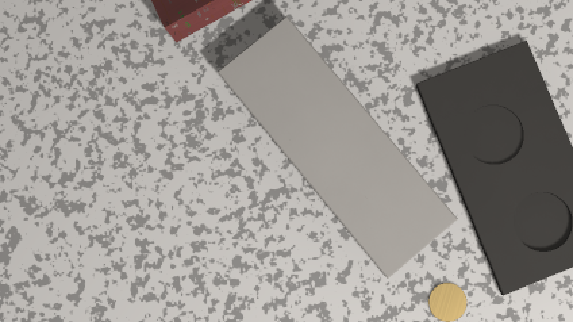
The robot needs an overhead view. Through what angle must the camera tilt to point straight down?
~7°
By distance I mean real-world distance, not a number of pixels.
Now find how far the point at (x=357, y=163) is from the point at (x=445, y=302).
~100 mm
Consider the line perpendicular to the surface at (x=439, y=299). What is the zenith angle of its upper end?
~0°
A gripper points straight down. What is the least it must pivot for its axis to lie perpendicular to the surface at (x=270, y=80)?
~0°
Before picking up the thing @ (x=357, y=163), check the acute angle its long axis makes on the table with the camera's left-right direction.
~51°
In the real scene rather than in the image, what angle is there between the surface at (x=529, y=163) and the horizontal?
~0°
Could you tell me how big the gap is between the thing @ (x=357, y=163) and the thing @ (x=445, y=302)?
~23 mm
